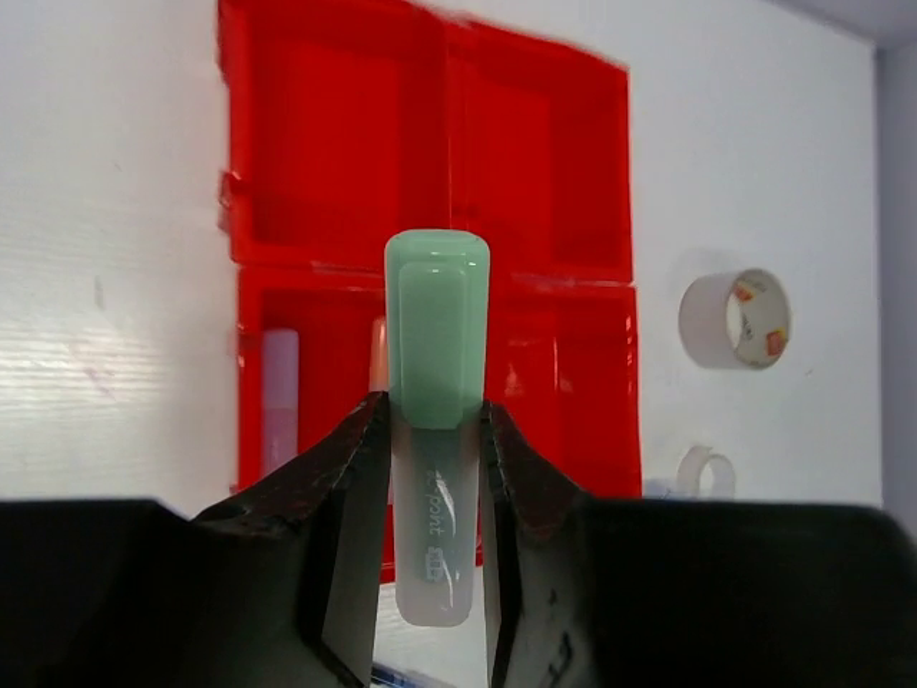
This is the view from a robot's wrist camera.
(1) Distance between the teal-capped pen near (437,268) and the beige tape roll near (714,308) please
Solution: Approximately 38.9 cm.
(2) will need to grip the beige tape roll near (714,308), how wide is it
Solution: Approximately 9.5 cm.
